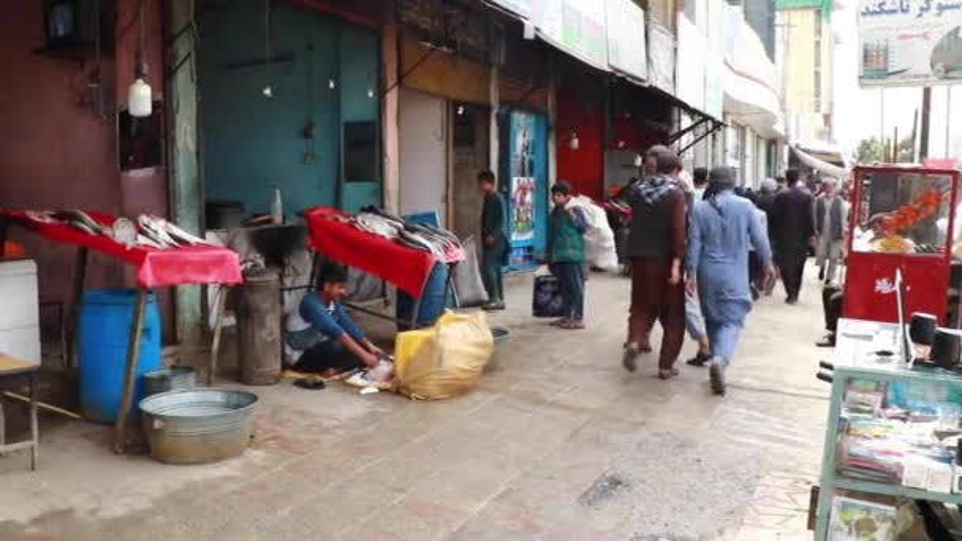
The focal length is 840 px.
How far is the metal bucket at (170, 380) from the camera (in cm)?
514.1
